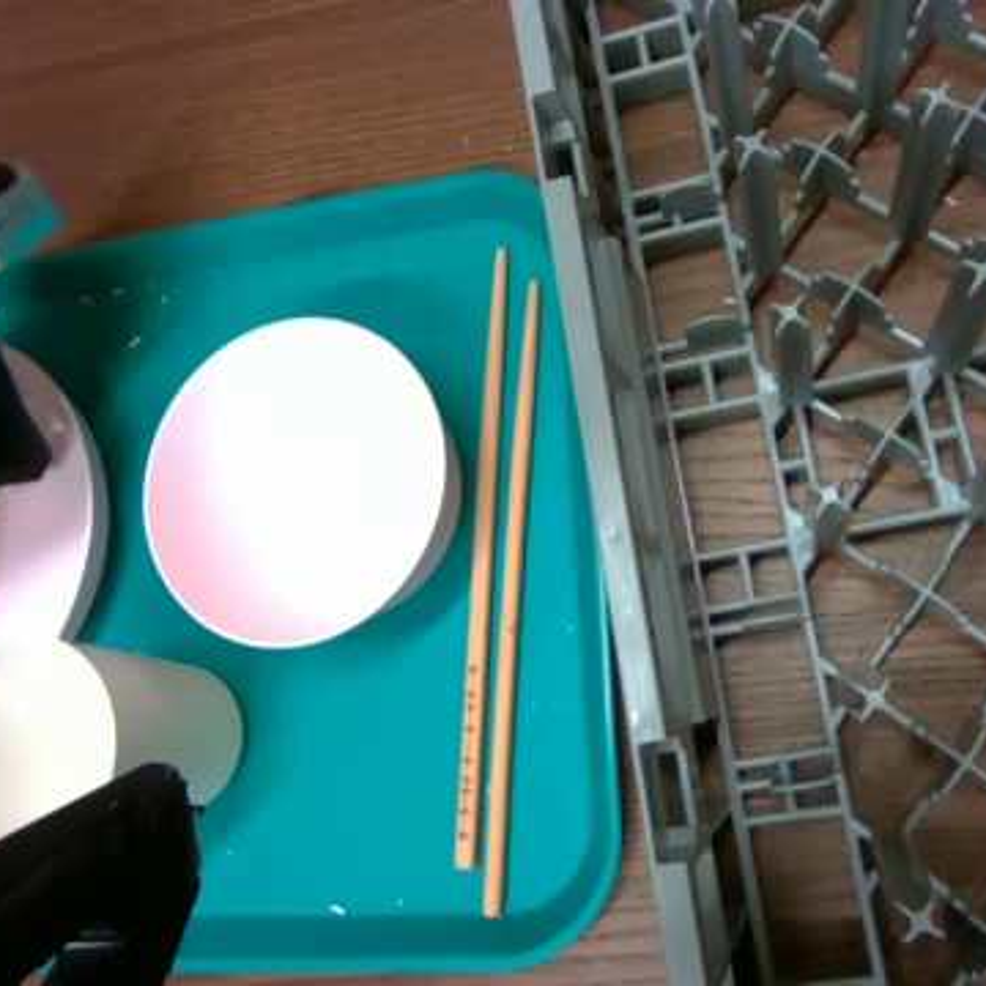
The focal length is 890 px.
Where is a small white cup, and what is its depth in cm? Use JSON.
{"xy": [53, 713], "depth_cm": 28.3}
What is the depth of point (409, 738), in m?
0.341
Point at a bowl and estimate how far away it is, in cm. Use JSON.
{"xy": [302, 497], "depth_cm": 35.8}
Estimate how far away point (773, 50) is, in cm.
32.8
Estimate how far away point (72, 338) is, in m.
0.410
